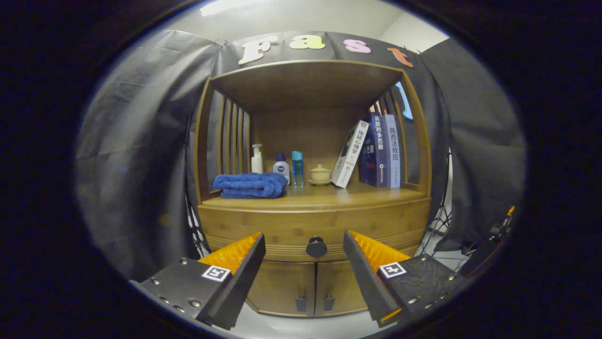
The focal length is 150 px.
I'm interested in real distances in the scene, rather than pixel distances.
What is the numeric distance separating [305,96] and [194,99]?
2.089 ft

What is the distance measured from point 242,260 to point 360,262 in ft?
0.277

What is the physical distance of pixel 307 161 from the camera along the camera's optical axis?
0.638 metres

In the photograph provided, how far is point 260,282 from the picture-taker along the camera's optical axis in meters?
0.302

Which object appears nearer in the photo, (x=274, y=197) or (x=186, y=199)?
(x=274, y=197)

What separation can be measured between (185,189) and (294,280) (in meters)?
0.679

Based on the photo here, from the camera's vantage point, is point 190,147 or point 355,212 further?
point 190,147

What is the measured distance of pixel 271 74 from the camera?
32.1 cm

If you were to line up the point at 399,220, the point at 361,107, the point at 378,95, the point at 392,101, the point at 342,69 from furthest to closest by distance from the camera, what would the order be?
1. the point at 361,107
2. the point at 378,95
3. the point at 392,101
4. the point at 342,69
5. the point at 399,220

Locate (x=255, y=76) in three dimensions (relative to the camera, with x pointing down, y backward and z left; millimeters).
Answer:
(-311, -320, 131)

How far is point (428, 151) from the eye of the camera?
258mm

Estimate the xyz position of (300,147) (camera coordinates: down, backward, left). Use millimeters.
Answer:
(-138, -636, 14)

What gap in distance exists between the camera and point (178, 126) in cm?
54.0

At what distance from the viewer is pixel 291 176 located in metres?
0.612

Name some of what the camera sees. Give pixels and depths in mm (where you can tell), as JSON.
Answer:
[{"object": "dark round knob", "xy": [316, 247], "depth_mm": 254}, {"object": "tripod", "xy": [439, 221]}, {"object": "countertop", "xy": [329, 194], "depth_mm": 382}, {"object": "pump bottle", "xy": [257, 159], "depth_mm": 562}, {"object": "folded blue towel", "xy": [251, 185], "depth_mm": 343}, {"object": "small white bottle", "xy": [281, 167], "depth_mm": 564}]

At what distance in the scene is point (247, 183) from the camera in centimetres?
34.5

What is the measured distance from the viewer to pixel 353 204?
0.938ft
